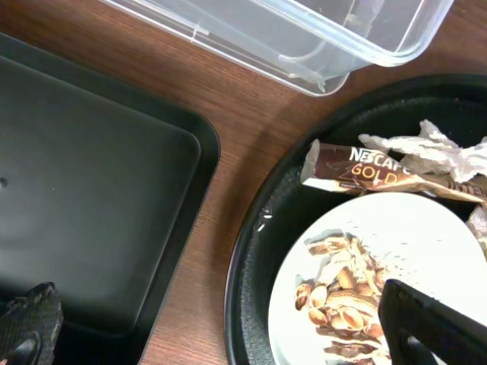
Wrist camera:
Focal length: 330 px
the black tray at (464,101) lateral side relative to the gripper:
right
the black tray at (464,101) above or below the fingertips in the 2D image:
above
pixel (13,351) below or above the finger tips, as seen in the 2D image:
below
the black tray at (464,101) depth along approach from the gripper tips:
20.9 centimetres
